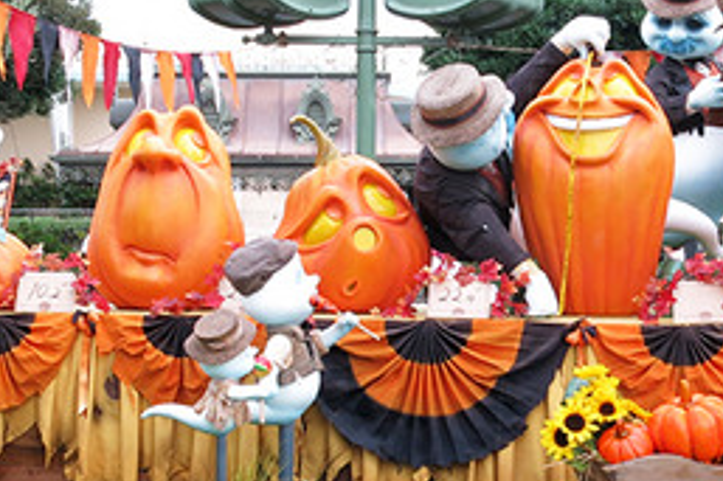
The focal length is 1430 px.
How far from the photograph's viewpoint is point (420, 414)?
6804 mm

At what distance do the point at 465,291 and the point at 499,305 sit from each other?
0.71ft

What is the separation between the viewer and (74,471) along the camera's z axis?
23.8ft

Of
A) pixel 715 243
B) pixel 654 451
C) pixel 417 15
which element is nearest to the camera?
pixel 654 451

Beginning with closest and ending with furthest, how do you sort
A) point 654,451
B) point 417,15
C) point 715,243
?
point 654,451 < point 417,15 < point 715,243

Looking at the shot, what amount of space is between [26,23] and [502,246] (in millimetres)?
3617

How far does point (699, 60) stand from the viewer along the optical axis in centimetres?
811

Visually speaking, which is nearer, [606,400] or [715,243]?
[606,400]

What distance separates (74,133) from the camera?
37382 millimetres

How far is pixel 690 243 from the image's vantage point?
8544mm

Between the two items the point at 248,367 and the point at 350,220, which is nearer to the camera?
the point at 248,367

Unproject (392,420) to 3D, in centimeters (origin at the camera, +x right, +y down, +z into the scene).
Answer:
(15, 85, 685)

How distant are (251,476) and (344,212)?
1.35 meters

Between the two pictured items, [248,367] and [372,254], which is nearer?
[248,367]

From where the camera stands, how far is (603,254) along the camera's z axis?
7028mm

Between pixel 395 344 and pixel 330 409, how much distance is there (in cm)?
46

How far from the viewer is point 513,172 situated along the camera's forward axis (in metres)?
7.46

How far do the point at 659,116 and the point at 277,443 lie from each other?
248cm

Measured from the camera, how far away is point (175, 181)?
7108 mm

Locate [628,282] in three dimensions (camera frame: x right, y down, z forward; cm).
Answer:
(133, 21, 708)

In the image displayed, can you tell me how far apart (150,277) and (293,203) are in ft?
2.70

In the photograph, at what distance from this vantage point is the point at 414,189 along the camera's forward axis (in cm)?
753

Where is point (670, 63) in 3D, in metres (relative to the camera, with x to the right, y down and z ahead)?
(1.80, -1.03, 8.22)
